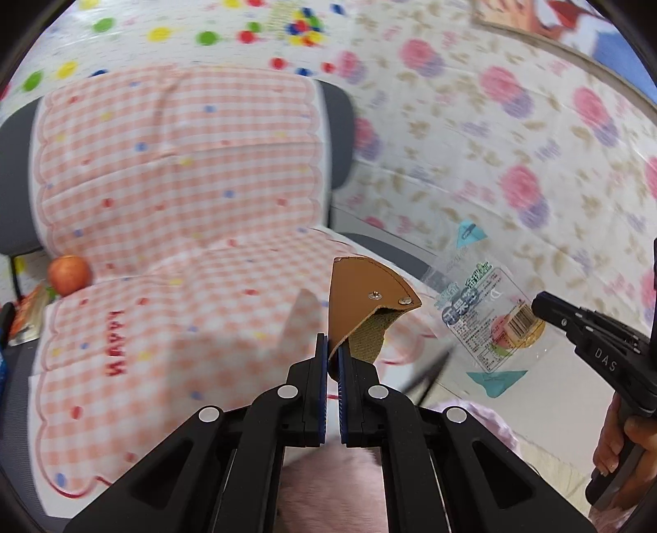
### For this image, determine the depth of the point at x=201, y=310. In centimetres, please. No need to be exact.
Roughly 27 centimeters

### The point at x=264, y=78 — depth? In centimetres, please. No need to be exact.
Roughly 36 centimeters

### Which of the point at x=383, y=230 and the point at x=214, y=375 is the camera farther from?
The point at x=383, y=230

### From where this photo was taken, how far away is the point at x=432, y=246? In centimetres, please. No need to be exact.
Roughly 67 centimeters

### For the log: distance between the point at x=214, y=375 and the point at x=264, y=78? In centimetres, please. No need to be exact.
Roughly 50 centimeters

